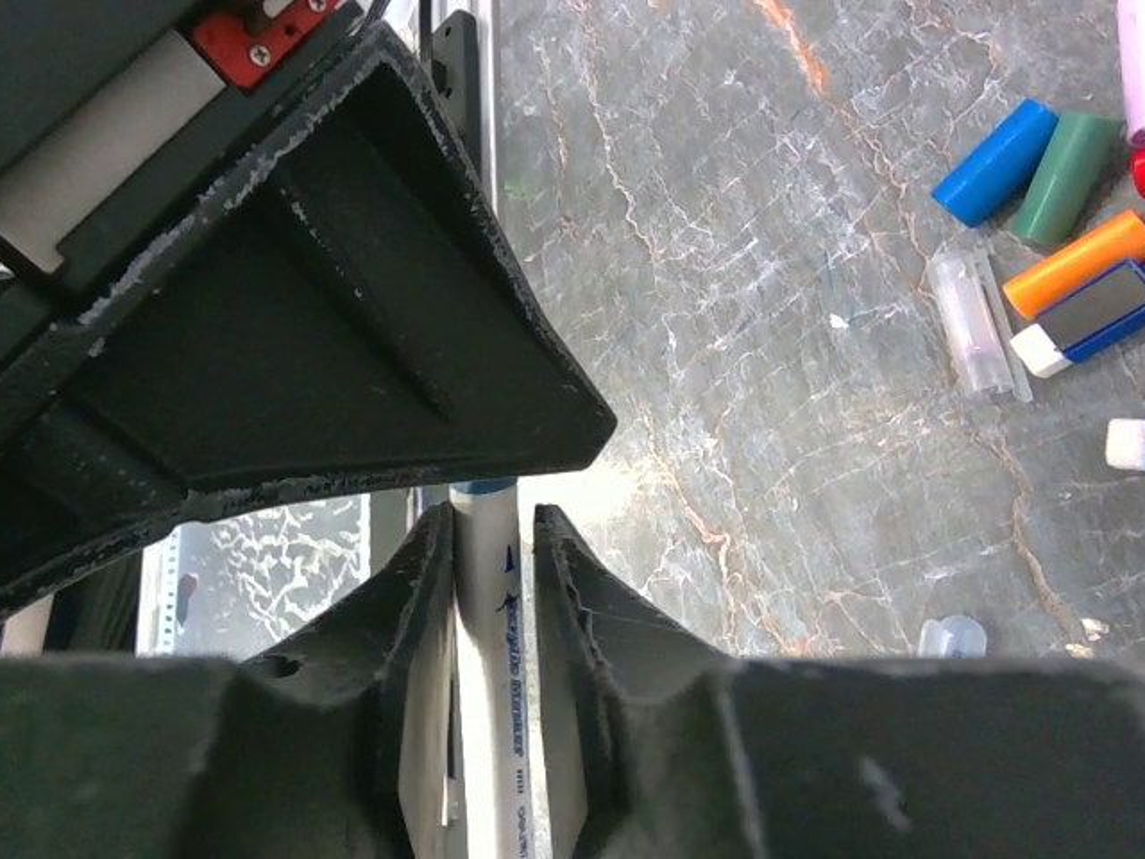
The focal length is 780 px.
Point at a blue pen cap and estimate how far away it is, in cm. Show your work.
Location: (995, 170)
Endpoints: (982, 143), (1024, 185)
Size in the image = sqrt((1024 - 982)^2 + (185 - 143)^2) = 59 px
Physical size ≈ 1.5 cm
Depth = focal length * physical size / size in the image = 780 * 1.5 / 59 = 19.8 cm
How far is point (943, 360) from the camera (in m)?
0.215
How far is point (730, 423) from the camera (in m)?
0.267
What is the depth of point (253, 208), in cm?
9.9
